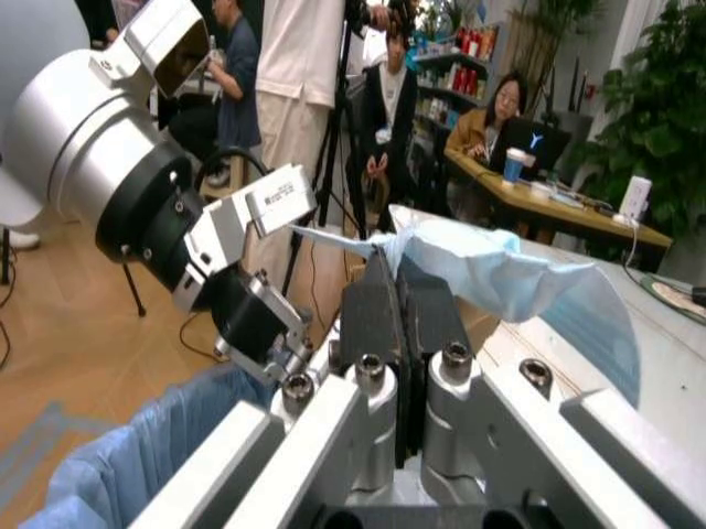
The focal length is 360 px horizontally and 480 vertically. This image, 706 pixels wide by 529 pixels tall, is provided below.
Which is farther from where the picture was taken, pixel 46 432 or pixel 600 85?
pixel 600 85

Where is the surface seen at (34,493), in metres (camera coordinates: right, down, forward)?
(-0.875, 0.475, 0.973)

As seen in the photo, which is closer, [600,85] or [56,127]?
[56,127]

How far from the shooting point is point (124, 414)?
1.22 meters

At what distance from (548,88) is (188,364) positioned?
3.60 metres

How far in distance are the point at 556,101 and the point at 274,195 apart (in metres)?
3.81

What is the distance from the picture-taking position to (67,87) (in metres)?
0.19

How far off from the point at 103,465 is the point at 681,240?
341.4cm

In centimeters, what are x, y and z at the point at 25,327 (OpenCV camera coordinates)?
(-131.6, 19.3, 142.4)

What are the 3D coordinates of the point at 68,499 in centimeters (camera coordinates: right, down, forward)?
(-10.5, 6.6, 13.1)

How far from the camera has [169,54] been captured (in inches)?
8.27

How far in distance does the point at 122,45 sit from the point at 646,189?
6.252ft

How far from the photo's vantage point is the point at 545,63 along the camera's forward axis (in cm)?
342.1

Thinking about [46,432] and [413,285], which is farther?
[46,432]

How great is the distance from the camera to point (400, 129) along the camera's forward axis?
101.96 inches

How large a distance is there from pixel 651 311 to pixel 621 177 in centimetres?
210.9

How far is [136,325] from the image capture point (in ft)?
5.20

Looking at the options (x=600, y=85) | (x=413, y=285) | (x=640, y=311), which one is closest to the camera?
(x=413, y=285)

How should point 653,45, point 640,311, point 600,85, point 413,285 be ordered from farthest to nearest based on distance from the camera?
point 600,85 → point 653,45 → point 640,311 → point 413,285

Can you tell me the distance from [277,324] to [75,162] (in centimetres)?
12.9

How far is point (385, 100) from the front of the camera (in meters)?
2.59

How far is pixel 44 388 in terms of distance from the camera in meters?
1.23

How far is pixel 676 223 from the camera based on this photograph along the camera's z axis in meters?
2.34
